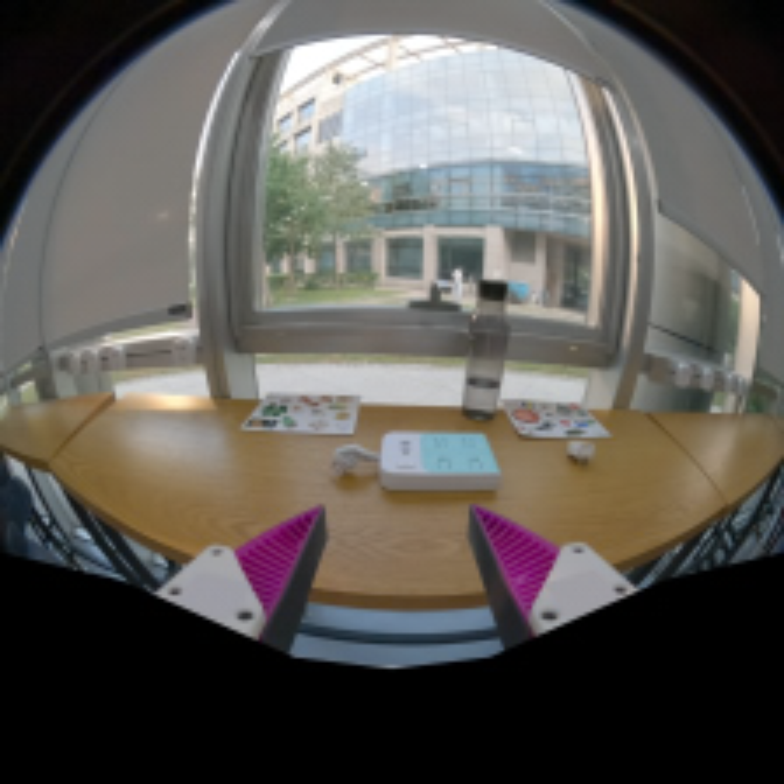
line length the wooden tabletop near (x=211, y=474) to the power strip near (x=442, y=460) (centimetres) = 33.1
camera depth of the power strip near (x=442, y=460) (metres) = 0.389
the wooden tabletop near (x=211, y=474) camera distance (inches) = 14.9
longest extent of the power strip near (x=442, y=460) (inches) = 6.0
